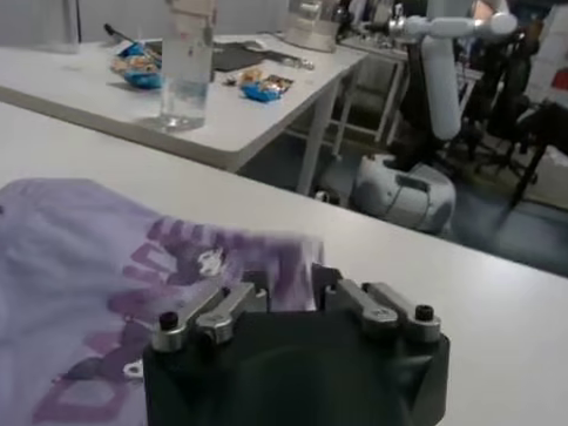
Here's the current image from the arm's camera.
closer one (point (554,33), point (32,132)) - Point (32,132).
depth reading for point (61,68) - 77.3 centimetres.
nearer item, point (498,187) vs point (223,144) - Point (223,144).
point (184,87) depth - 57.2 centimetres.
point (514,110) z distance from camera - 324.2 centimetres.
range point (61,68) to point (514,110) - 349.6 centimetres.
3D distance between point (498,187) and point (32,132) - 340.5 centimetres.
